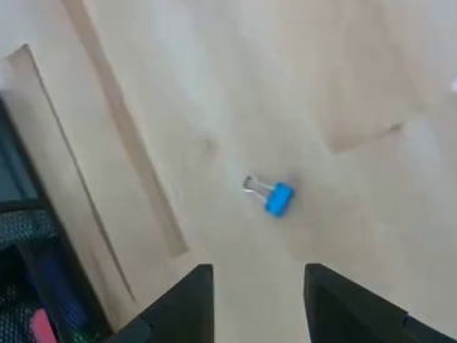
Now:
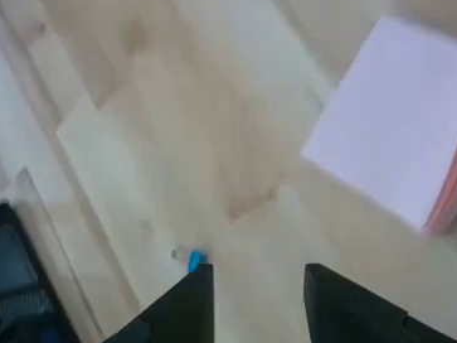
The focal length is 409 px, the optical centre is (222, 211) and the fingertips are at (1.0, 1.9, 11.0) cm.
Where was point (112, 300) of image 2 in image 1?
[142, 228]
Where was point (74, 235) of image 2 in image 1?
[95, 143]
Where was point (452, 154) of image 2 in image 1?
out of view
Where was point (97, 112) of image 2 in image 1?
out of view
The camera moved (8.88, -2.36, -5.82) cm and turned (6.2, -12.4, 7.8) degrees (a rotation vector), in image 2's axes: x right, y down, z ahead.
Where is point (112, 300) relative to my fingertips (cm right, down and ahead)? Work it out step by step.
Match in image 1: (142, 228)
Lens distortion: small
Corrected for the turn = (142, 228) rotated by (-6.2, 12.4, -7.8) degrees = (237, 277)
Shift in x = 237 − 112 = 125 px
Pixels from centre = 237 − 222 = 15 px
Depth = (focal length × move right − pixels from centre × move ahead) / shift = (409 × 8.88 − 15 × (-5.82)) / 125 = (3631.92 − (-87.3)) / 125 = 3719.22 / 125 = 29.8 cm
Right of the camera = (x − centre x) × depth / focal length = (112 − 222) × 29.8 / 409 = -8.0 cm
Down from the camera = (y − centre y) × depth / focal length = (300 − 211) × 29.8 / 409 = 6.5 cm
From the fingertips = (right, down, depth) − fingertips = (-8.0, 6.5, 29.8) − (1.0, 1.9, 11.0) = (-9.0, 4.6, 18.8) cm
Between the fingers? no
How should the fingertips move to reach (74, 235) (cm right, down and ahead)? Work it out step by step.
Match in image 1: (95, 143)
Lens distortion: small
Corrected for the turn = (95, 143) rotated by (-6.2, 12.4, -7.8) degrees = (183, 201)
Shift in x = 183 − 74 = 109 px
Pixels from centre = 183 − 222 = -39 px
Depth = (focal length × move right − pixels from centre × move ahead) / shift = (409 × 8.88 − (-39) × (-5.82)) / 109 = (3631.92 − 226.98) / 109 = 3404.94 / 109 = 31.2 cm
Right of the camera = (x − centre x) × depth / focal length = (74 − 222) × 31.2 / 409 = -11.3 cm
Down from the camera = (y − centre y) × depth / focal length = (235 − 211) × 31.2 / 409 = 1.8 cm
From the fingertips = (right, down, depth) − fingertips = (-11.3, 1.8, 31.2) − (1.0, 1.9, 11.0) = (-12.3, -0.1, 20.2) cm
Between the fingers? no
